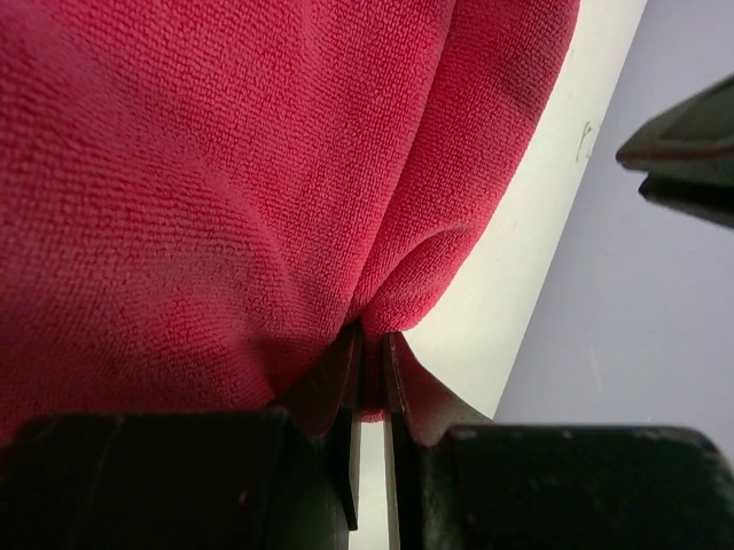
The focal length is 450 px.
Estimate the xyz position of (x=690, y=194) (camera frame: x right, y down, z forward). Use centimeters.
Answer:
(7.0, -2.0, 9.9)

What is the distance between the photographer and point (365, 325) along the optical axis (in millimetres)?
142

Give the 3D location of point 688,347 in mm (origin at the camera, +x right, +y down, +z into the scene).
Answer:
(381, 80, 544)

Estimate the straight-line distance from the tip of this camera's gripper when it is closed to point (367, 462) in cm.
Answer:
12.8

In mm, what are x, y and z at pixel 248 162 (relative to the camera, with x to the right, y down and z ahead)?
(-26, -24, 90)

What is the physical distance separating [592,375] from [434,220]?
0.546m

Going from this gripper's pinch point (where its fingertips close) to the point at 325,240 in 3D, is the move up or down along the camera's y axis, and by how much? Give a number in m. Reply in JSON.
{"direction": "up", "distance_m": 0.029}

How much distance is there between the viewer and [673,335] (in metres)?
0.552

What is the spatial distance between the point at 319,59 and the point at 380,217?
43 mm

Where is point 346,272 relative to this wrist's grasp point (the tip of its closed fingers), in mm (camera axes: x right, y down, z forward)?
(-7, -21, -26)

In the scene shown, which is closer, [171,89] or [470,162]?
[171,89]

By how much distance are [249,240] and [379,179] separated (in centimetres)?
4.0

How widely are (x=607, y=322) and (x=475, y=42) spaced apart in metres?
0.556

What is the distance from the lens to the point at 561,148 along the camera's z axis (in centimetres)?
41.3

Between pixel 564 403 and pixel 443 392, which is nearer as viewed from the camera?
pixel 443 392

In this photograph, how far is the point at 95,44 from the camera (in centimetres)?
6.0

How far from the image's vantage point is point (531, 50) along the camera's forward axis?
113 millimetres

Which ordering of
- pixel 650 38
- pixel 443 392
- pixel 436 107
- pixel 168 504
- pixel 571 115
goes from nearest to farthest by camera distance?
pixel 168 504 < pixel 443 392 < pixel 436 107 < pixel 571 115 < pixel 650 38

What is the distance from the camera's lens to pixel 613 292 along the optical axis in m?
0.584

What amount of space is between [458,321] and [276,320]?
21.4 cm

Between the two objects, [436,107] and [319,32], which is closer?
[319,32]

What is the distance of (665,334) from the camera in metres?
0.555

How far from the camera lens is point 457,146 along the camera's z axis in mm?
120

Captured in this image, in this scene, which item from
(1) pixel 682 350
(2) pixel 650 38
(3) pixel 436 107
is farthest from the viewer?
(2) pixel 650 38

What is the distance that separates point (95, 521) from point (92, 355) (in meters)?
0.049

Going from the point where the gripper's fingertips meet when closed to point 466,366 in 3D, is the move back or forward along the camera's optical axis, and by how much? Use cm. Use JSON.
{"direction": "forward", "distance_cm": 22.0}

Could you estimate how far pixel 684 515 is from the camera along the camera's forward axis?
29 mm
